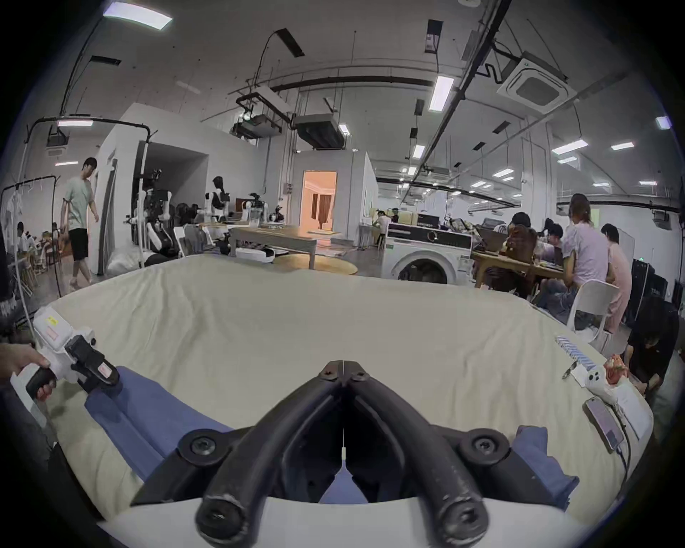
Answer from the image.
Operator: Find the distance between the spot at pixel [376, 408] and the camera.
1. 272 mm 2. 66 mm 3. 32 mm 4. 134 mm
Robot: 2.
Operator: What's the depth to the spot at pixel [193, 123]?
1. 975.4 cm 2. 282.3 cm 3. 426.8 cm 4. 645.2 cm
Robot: 2.
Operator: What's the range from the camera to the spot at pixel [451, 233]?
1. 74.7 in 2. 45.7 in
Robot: 2.
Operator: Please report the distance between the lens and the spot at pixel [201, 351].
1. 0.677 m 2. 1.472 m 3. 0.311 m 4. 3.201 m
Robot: 3.
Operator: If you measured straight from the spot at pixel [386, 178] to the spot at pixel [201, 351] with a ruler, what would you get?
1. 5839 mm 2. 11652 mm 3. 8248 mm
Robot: 3.
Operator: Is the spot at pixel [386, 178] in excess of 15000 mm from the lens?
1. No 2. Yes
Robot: 1.
